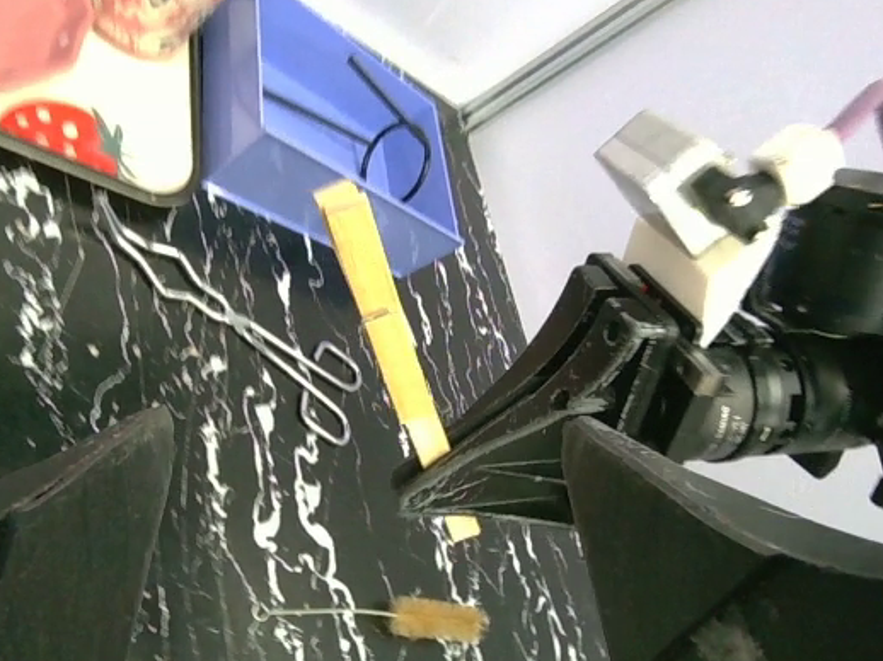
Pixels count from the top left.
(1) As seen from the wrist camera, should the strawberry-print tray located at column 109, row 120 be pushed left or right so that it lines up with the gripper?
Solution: Right
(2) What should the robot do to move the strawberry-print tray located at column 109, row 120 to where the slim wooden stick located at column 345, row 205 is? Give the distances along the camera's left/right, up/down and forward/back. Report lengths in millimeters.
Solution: Right: 164 mm, down: 106 mm, back: 229 mm
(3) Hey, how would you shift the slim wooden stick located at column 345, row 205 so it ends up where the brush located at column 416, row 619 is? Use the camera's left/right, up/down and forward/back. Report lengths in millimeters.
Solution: Right: 36 mm, down: 231 mm, forward: 260 mm
